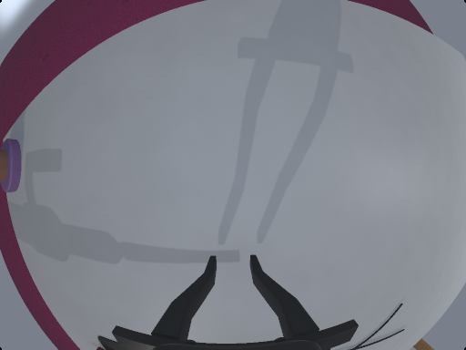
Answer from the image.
How far in the gripper's pointing direction does point (210, 136) lie beyond the fingertips? Use millimeters. Digits only.
14
lateral/vertical alignment correction for point (48, 126)
Use millimeters. Digits only. Positive means right and up.
-239, +133
Point (210, 136), left of the hand or right of it?
left
Tell me the sideways distance I'd have to cover to line up with point (311, 8). Use millimeters. Digits only. Positive means right.
+97
Please tell me the depth of point (48, 126) as seen from the camera. Use millimeters. Digits only.
139
